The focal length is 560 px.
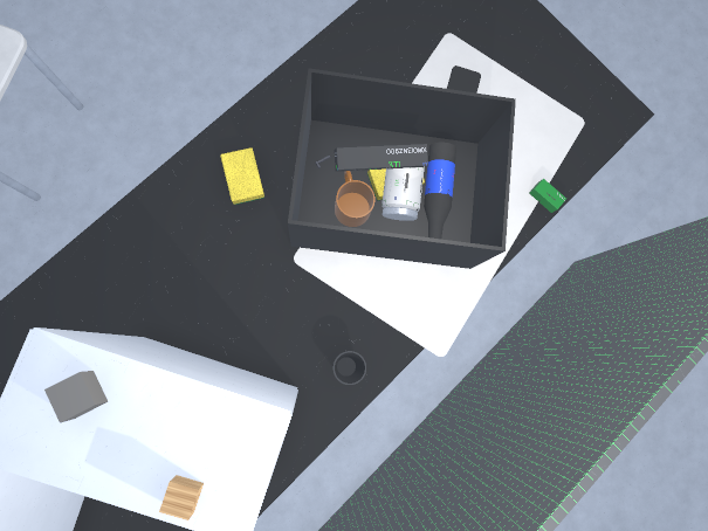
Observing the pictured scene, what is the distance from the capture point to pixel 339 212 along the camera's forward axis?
1.157 m

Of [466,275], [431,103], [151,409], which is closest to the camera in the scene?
[151,409]

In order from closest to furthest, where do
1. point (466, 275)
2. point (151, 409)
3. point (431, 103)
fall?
point (151, 409)
point (431, 103)
point (466, 275)

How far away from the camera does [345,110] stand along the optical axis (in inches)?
46.66

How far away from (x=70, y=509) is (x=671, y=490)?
2052 mm

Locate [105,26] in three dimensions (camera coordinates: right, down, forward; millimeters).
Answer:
(-969, -936, 2181)

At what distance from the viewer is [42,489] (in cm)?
88.3

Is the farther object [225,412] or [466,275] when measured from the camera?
[466,275]

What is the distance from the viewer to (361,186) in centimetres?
117.7

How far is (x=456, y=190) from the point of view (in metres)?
1.256

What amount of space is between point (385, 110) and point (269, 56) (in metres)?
1.237

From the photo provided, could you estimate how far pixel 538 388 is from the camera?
141.2cm

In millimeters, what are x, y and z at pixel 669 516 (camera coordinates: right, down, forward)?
(1182, 938, 2067)

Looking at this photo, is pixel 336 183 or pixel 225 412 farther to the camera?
pixel 336 183

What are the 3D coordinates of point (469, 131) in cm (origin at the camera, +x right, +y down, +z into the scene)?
(25.5, -29.4, 121.9)

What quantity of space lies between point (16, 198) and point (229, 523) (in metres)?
1.842

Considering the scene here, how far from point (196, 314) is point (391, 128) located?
0.590 m

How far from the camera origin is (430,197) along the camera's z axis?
119.6 cm

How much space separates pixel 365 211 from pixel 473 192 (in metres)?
0.251

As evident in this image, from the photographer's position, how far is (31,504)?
33.67 inches

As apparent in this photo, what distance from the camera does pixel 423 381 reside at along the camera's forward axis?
2.069 m

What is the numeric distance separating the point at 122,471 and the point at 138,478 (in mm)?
22
